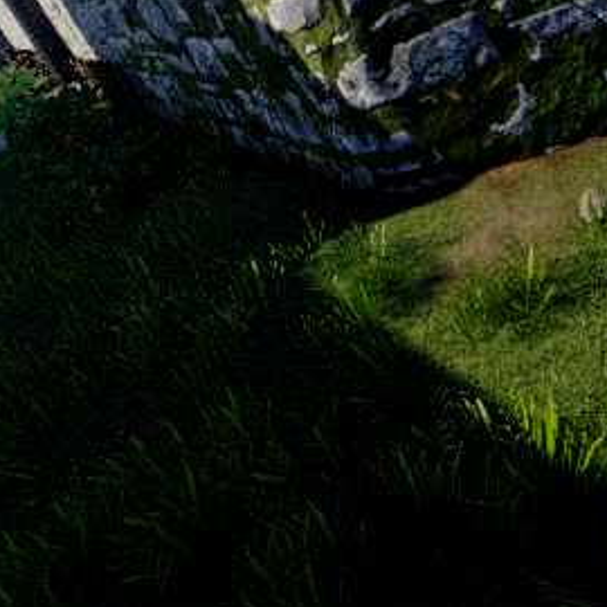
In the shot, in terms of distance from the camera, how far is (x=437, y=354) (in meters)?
4.71

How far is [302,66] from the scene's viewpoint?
21.4 feet

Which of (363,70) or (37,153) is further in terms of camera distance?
(37,153)

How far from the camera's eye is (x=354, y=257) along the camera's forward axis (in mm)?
5870

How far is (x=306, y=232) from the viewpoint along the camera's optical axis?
6977mm

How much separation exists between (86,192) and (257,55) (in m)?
4.08

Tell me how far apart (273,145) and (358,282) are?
13.0 ft

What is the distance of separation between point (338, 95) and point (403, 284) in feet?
6.42

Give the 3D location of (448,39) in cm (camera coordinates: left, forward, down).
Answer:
(-114, 569, -208)

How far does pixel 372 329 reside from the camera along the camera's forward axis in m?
5.25

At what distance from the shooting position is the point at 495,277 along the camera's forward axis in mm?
5065

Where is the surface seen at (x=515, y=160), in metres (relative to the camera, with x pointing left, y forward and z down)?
(-1.83, 6.19, -1.22)

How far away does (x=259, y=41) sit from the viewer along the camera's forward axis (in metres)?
7.02

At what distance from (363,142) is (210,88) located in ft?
12.2

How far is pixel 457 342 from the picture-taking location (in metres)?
4.71

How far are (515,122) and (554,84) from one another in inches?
16.6

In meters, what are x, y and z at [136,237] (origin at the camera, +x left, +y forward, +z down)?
(2.11, 9.09, -0.84)

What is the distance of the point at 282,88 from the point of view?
7301 millimetres

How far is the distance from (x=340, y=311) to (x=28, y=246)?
7.32 m
